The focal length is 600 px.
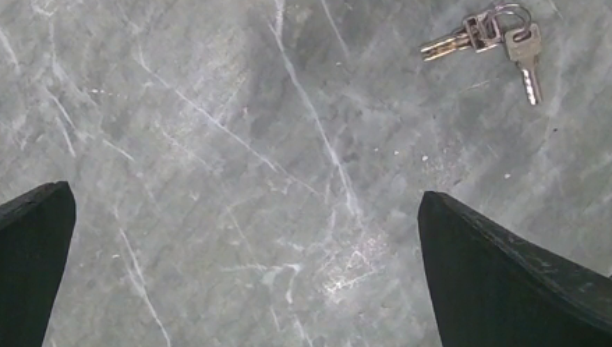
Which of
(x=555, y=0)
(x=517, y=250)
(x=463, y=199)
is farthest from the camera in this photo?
(x=463, y=199)

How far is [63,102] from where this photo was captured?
0.324 metres

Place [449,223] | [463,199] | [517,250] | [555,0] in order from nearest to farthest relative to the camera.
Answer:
[517,250] → [449,223] → [555,0] → [463,199]

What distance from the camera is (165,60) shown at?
0.316 metres

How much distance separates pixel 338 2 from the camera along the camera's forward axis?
0.305 meters

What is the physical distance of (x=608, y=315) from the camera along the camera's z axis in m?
0.078

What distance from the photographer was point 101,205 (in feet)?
1.116

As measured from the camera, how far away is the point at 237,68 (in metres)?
0.316

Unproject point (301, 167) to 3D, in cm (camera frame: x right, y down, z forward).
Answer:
(-0.3, -0.3, 33.0)

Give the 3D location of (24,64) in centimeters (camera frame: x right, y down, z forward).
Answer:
(-15.6, -6.0, 32.0)

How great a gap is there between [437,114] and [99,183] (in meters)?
0.190

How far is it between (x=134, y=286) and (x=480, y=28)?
23.9 cm

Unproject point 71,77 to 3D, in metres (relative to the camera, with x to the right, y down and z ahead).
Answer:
(-0.129, -0.053, 0.320)

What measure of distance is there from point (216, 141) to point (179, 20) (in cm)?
6.8

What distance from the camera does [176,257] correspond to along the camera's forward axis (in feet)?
1.138

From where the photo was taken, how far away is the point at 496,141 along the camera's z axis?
322 mm

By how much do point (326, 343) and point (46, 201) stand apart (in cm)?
25.6

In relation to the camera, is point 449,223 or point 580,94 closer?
point 449,223

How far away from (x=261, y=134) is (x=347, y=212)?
64 mm

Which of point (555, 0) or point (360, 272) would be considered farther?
point (360, 272)

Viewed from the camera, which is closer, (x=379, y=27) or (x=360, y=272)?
(x=379, y=27)

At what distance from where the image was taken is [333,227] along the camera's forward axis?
13.33 inches

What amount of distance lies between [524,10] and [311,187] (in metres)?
0.142
